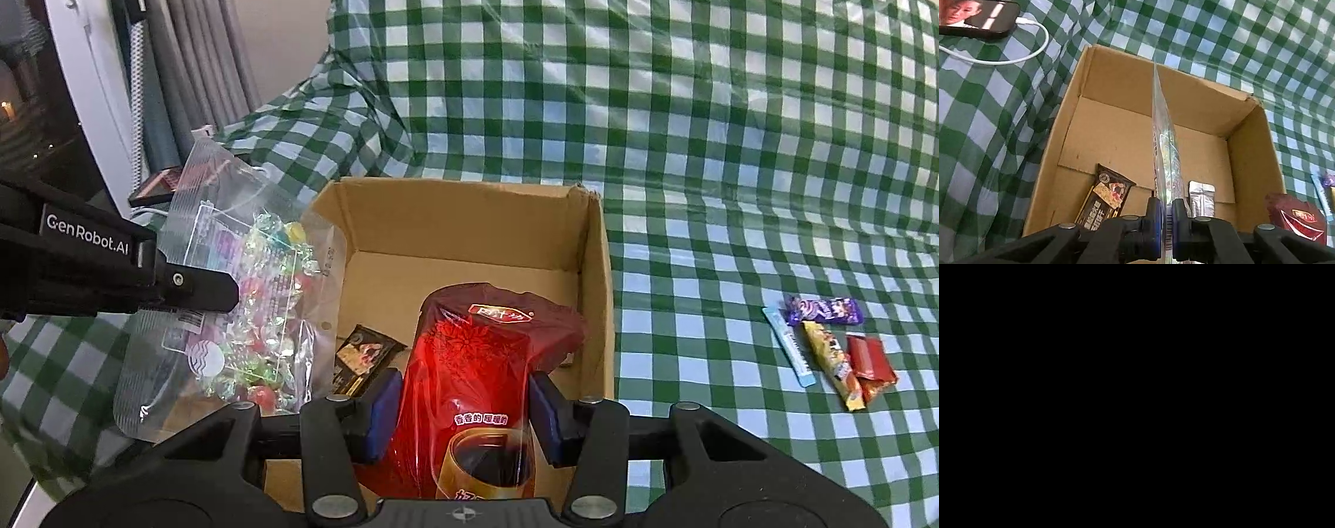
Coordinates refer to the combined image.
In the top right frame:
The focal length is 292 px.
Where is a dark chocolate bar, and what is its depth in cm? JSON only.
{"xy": [1103, 205], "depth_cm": 33.0}
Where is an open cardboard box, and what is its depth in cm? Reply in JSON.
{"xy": [1247, 143], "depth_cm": 44.4}
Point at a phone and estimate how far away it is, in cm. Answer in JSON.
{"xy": [961, 16], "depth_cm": 25.6}
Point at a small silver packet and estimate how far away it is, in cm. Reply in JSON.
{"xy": [1201, 204], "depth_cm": 39.4}
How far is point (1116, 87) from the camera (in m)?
0.425
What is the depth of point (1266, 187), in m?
0.372
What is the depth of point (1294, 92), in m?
0.681
